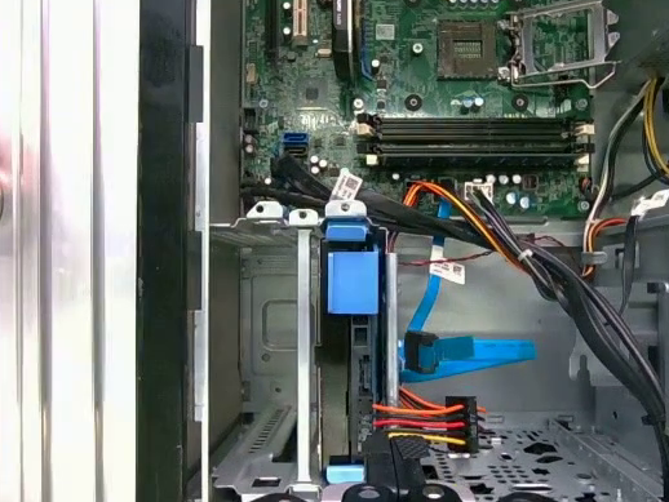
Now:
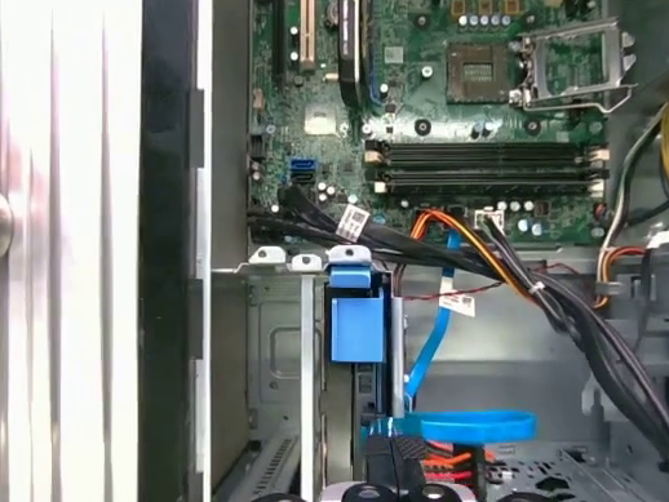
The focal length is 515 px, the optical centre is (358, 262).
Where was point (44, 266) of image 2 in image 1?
[34, 241]
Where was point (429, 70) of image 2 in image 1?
[419, 46]
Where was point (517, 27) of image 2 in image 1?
[505, 6]
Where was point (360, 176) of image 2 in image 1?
[352, 150]
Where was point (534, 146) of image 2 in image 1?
[521, 121]
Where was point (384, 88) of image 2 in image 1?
[375, 63]
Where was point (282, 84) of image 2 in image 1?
[274, 59]
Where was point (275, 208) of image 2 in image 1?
[268, 181]
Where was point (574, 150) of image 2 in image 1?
[560, 125]
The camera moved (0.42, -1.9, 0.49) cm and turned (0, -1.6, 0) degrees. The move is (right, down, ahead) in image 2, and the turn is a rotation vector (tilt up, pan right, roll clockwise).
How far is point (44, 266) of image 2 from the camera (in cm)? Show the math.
Match in image 1: (34, 241)
Lens distortion: small
With the camera's turn undone = (34, 241) rotated by (0, 1.6, 0) degrees = (54, 241)
Shift in y = 241 - 266 = -25 px
Pixels from centre = 241 - 262 = -21 px
Depth = (focal length * move down - pixels from centre * move ahead) / shift = (515 * (-1.9) - (-21) * 0.49) / (-25) = (-978.5 - (-10.29)) / (-25) = -968.21 / (-25) = 38.7 cm
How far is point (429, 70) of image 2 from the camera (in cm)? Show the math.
Match in image 1: (419, 46)
Lens distortion: small
With the camera's turn undone = (419, 46) rotated by (0, 1.6, 0) degrees = (434, 45)
Shift in y = 45 - 70 = -25 px
Pixels from centre = 45 - 262 = -217 px
Depth = (focal length * move down - pixels from centre * move ahead) / shift = (515 * (-1.9) - (-217) * 0.49) / (-25) = (-978.5 - (-106.33)) / (-25) = -872.17 / (-25) = 34.9 cm
